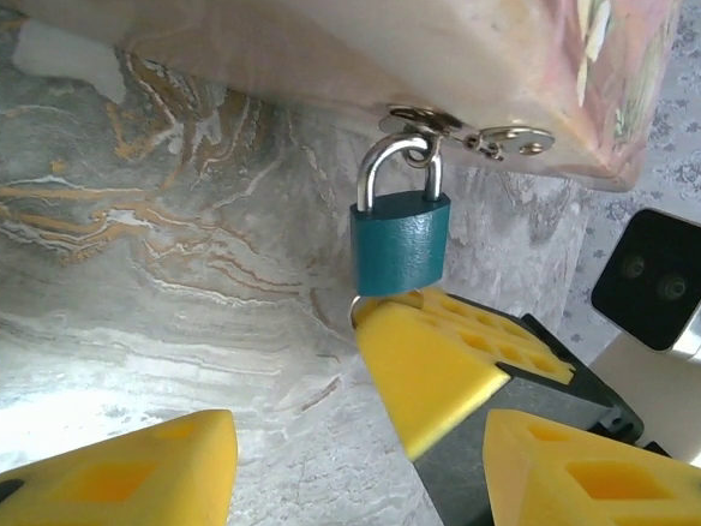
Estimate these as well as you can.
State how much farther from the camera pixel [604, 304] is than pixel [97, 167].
6.5 cm farther.
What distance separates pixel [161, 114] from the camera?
The camera is 11.3 cm from pixel [161, 114].
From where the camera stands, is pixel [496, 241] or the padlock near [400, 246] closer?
The padlock near [400, 246], by the look of it.
